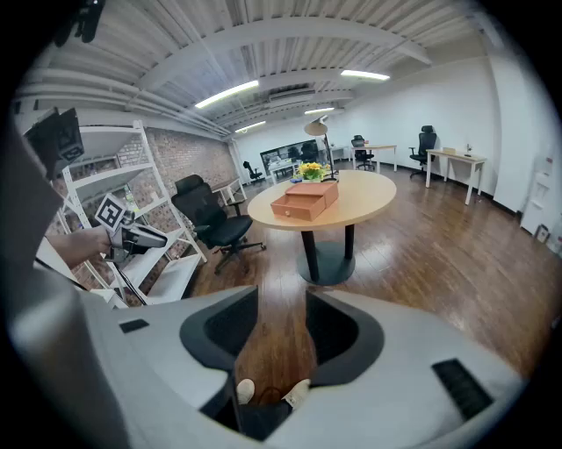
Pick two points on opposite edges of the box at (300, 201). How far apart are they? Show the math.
Actual size ~ 30.9 cm
Opposite edges: (271, 203), (336, 200)
Size in pixels = sqrt((336 - 271)**2 + (203 - 200)**2) = 65 px
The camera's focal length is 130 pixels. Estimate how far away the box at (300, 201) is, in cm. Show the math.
Depth = focal length * actual size / size in pixels = 130 * 30.9 / 65 = 61.8 cm
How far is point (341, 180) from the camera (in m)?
0.847
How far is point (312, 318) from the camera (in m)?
0.083
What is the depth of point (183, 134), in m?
2.365
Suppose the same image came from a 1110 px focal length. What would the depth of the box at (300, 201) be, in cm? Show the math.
Depth = focal length * actual size / size in pixels = 1110 * 30.9 / 65 = 527.7 cm
